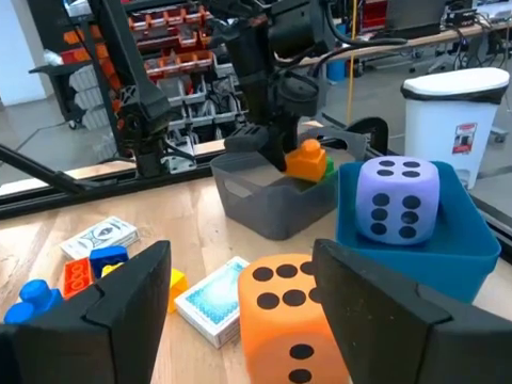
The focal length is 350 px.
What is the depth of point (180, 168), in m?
0.647
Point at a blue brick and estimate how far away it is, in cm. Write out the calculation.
Location: (112, 255)
Edges: (91, 265), (127, 256)
Apparent size = sqrt((127 - 91)^2 + (265 - 256)^2) = 37 px
Real size ≈ 4.6 cm
Depth = focal length * real size / apparent size = 350 * 4.6 / 37 = 43.5 cm
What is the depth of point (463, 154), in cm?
179.5
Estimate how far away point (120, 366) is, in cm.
6.4
